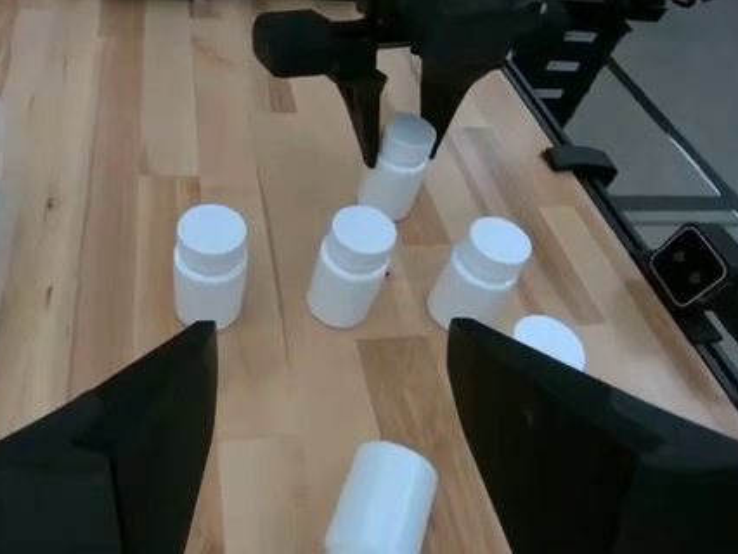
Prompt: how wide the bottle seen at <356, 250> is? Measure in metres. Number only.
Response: 0.037

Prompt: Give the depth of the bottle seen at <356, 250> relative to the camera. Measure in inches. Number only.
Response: 11.6

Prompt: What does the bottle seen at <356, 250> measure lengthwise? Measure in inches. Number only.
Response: 3.0

